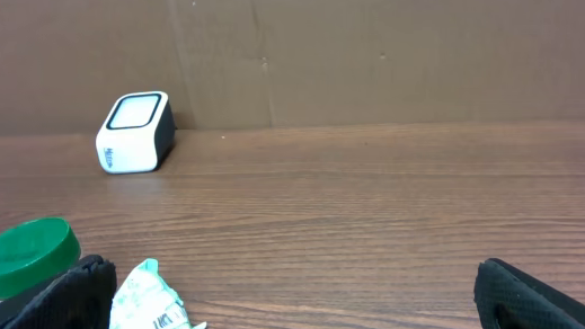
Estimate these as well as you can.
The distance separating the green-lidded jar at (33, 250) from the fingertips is 28 centimeters.
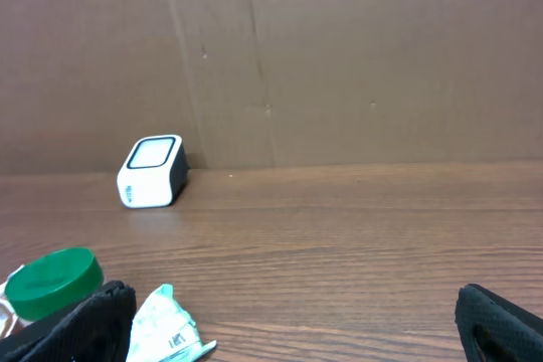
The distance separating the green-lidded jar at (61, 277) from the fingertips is 28 centimeters.
